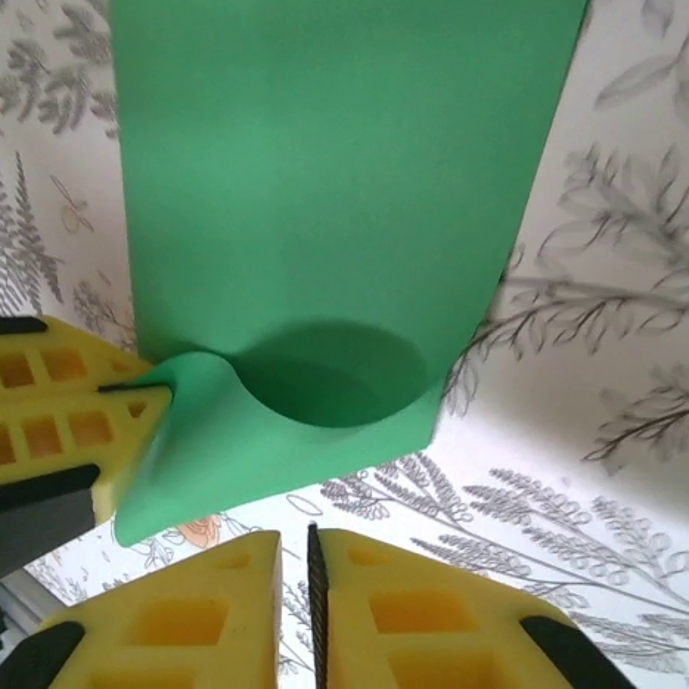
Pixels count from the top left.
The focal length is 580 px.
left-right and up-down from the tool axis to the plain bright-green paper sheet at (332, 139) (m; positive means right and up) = 0.01, 0.06
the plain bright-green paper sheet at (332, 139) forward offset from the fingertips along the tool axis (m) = 0.05
